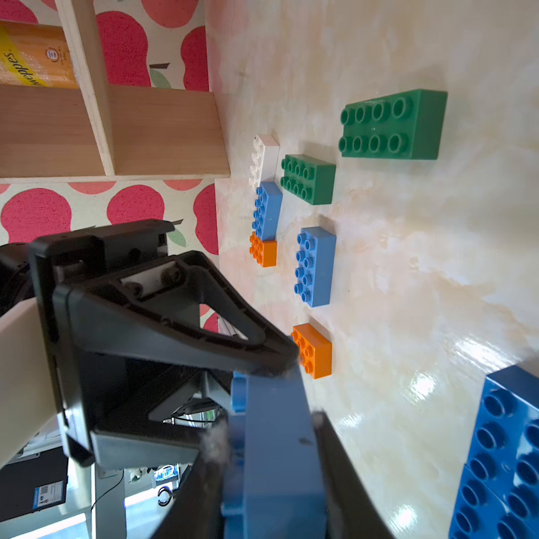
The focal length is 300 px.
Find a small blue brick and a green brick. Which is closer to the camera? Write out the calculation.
Small blue brick: at (315, 255), depth: about 26.0 cm
Green brick: at (393, 126), depth: about 16.6 cm
Comparison: 16.6 < 26.0
Closer: green brick
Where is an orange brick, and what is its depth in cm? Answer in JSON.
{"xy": [315, 349], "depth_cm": 28.1}
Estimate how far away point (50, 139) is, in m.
0.520
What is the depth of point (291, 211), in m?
0.338
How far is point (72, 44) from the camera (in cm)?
33.1
